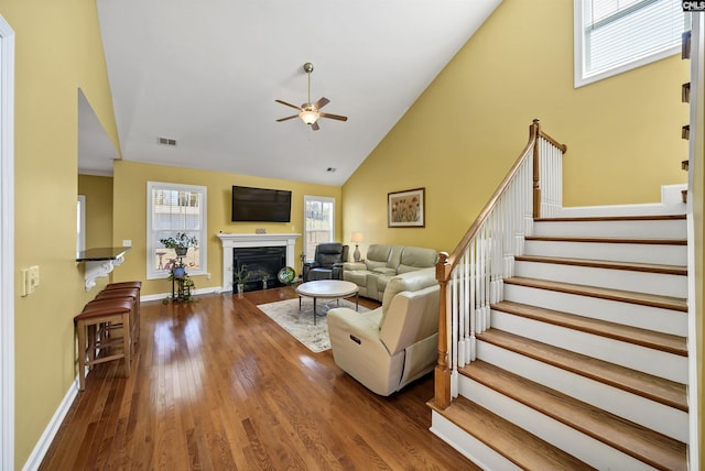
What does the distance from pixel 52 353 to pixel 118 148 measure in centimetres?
382

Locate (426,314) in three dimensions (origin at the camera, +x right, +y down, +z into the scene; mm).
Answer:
(597, 632, 2129)

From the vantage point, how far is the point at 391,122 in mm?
5664

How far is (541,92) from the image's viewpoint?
3.54m

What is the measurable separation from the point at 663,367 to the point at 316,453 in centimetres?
203

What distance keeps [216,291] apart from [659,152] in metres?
7.05

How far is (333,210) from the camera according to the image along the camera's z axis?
7.47 metres

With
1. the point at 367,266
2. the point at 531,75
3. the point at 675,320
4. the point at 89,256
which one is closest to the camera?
the point at 675,320

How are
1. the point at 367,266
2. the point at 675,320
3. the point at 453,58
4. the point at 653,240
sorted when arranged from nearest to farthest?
the point at 675,320
the point at 653,240
the point at 453,58
the point at 367,266

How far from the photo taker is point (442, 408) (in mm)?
1805

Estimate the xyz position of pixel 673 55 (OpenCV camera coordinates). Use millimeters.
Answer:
(3188, -1788, 2635)

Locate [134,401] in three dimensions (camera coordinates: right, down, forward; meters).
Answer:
(-1.77, 1.35, 2.16)

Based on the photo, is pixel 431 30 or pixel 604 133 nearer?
pixel 604 133

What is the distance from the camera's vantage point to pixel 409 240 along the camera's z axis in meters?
5.57

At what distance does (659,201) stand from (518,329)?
2311mm

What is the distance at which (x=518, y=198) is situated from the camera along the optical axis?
8.42 ft

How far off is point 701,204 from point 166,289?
6.50 m

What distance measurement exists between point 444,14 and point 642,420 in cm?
470

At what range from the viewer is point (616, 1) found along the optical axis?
3.04 m

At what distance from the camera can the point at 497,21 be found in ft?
13.0

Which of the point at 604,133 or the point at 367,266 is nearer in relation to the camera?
the point at 604,133

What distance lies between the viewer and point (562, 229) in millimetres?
2693

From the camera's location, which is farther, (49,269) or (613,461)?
(49,269)
